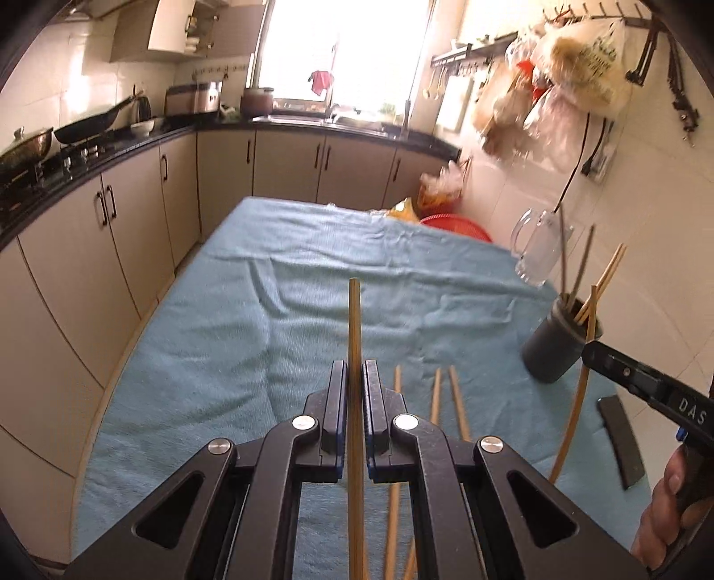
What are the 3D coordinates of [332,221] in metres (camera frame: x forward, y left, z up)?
(0.500, 0.042, 0.142)

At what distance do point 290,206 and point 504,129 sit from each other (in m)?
0.89

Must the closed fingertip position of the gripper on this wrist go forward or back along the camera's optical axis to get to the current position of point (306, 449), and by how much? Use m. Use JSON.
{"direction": "back", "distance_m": 0.059}

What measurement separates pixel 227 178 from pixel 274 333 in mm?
1407

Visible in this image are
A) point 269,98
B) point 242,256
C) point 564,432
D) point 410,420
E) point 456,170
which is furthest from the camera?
point 269,98

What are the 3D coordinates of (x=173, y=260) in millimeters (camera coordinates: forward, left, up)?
(1233, 971, 196)

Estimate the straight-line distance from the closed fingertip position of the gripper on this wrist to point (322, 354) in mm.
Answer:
145

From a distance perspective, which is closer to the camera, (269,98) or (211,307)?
(211,307)

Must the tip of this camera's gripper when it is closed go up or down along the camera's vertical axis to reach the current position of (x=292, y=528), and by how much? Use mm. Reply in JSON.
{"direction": "down", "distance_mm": 18}

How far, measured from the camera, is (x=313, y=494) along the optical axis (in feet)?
0.54

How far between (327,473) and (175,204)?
1494mm

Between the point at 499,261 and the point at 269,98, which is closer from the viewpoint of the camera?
the point at 499,261

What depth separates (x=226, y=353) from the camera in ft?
0.80

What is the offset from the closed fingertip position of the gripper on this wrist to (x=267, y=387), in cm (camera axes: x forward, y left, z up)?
(9.8, 7.8, -4.6)

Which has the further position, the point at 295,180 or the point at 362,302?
the point at 295,180

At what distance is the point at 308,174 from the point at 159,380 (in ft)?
4.48

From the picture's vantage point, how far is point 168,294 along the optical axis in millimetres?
278

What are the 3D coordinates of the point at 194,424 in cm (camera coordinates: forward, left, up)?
(18.0, 13.2, -10.5)

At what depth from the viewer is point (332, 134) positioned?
1.22 meters

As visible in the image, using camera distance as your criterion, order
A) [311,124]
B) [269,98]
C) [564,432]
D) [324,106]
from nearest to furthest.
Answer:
[564,432] → [311,124] → [269,98] → [324,106]

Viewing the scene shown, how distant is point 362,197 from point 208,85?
43.50 inches

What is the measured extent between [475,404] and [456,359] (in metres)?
0.06

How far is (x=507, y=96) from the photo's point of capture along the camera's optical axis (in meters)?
0.68

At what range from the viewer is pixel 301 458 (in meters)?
0.07

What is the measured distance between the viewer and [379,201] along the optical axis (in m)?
1.46

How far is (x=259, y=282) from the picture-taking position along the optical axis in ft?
1.08

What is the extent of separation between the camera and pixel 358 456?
0.345 feet
